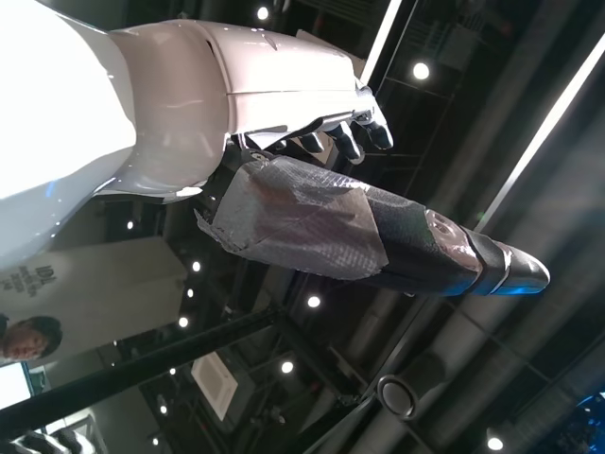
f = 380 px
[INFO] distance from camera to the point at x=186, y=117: 5.0 in
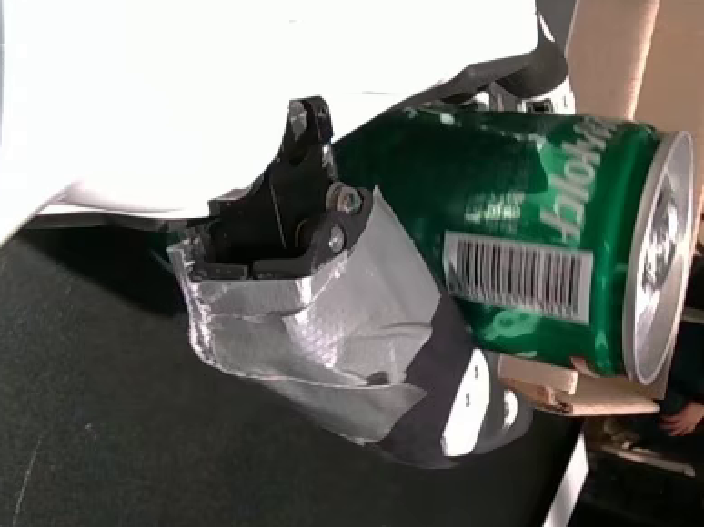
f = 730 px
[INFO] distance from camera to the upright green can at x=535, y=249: 5.2 in
